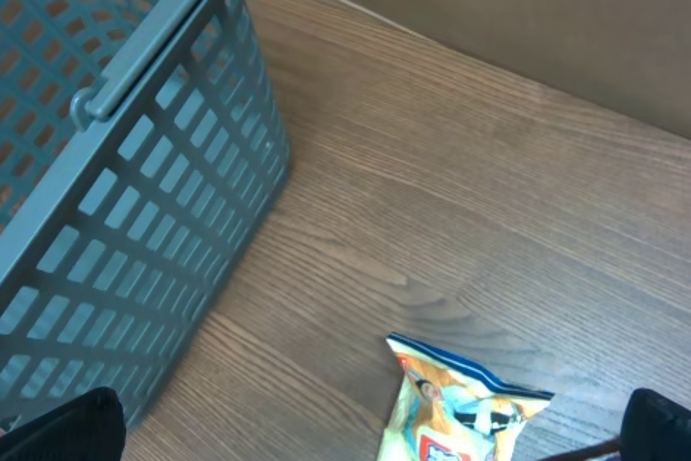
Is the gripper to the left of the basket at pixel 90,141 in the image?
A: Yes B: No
B

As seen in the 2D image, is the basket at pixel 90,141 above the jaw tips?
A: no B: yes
B

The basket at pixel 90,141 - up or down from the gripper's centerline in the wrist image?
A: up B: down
A

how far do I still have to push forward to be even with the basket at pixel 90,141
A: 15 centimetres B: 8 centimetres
A

